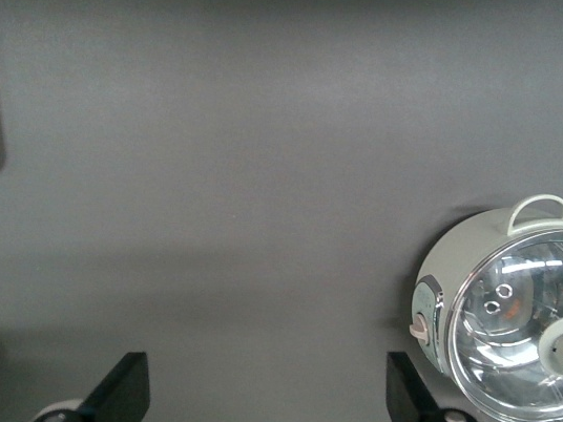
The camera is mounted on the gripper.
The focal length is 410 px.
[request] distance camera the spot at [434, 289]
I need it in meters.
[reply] The depth is 0.482 meters.
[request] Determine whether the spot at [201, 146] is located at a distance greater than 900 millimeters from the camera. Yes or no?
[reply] No
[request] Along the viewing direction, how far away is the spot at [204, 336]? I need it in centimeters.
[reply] Roughly 59.4 centimeters from the viewpoint.
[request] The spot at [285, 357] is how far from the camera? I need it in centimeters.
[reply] About 59.8 centimeters.
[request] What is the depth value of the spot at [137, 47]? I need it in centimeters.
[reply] The camera is 52.5 centimeters from the spot at [137, 47].
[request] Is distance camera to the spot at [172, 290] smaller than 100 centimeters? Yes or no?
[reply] Yes
